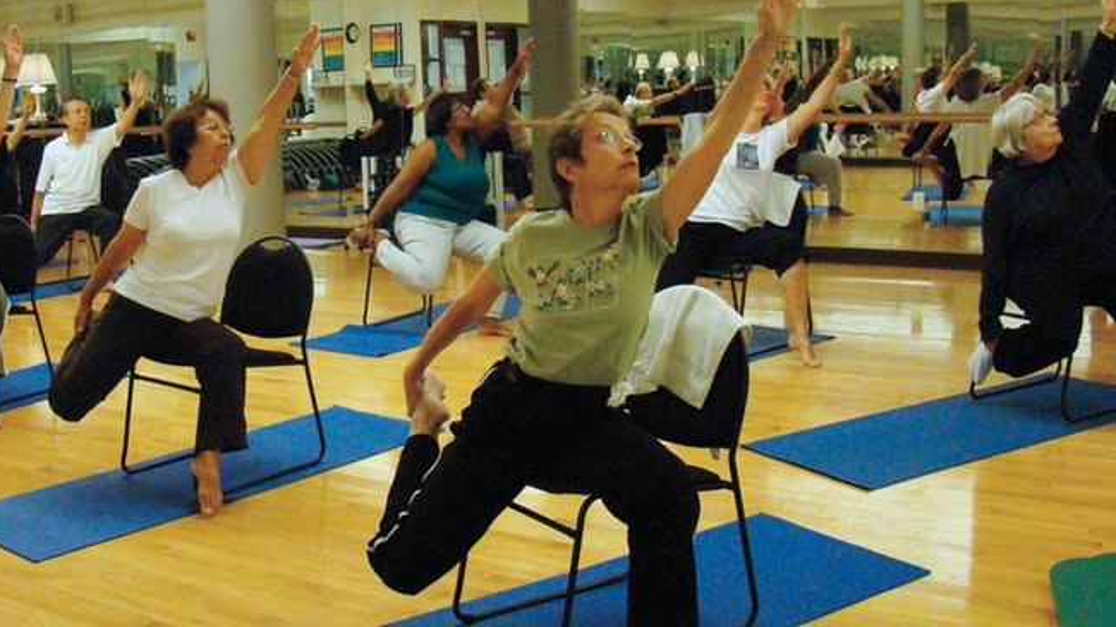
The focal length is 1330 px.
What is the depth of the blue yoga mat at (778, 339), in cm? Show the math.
Edge pixels: (751, 328), (834, 338)
Actual span ≈ 37.9 cm
Span in pixels = √((834 - 751)² + (338 - 328)²) = 84 px
Distance from the camera = focal length · actual span / span in pixels = 1330 · 37.9 / 84 = 600.1 cm
